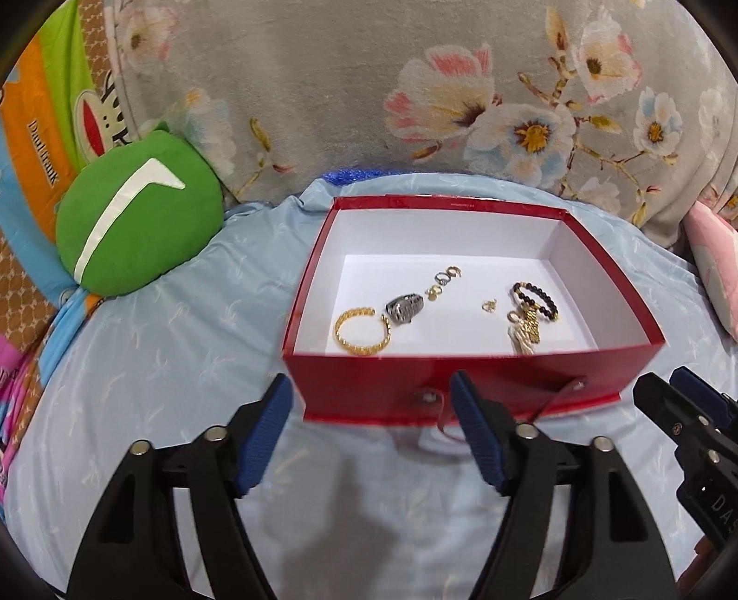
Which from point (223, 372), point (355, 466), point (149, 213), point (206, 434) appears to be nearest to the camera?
point (206, 434)

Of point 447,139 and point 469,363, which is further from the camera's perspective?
point 447,139

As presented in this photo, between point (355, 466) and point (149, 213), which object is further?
point (149, 213)

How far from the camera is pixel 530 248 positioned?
0.368 m

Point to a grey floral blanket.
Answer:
(416, 91)

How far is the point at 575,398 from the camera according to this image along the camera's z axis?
198mm

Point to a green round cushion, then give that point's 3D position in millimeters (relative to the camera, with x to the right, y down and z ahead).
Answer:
(138, 231), at (-387, -115, 353)

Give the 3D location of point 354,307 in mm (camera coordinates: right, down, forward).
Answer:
(-16, 9, 324)

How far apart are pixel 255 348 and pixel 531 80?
0.548 meters

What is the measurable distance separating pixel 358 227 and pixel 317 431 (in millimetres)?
256

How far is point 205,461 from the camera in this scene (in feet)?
0.194

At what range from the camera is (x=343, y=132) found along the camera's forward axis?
1.377 feet

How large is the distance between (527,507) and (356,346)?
9.54 inches

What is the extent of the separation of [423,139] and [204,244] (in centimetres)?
42.8

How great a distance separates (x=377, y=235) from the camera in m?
0.376

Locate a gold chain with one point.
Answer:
[525, 331]

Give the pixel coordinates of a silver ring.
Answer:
[441, 279]

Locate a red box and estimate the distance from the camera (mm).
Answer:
(505,385), 177 mm

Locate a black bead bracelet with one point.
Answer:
(535, 300)

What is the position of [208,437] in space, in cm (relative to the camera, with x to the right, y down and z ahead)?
(-4.8, 4.1, 6.9)

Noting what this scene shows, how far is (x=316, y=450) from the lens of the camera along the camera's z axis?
0.206 m

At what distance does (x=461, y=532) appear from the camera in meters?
0.147

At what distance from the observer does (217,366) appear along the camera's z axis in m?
0.267
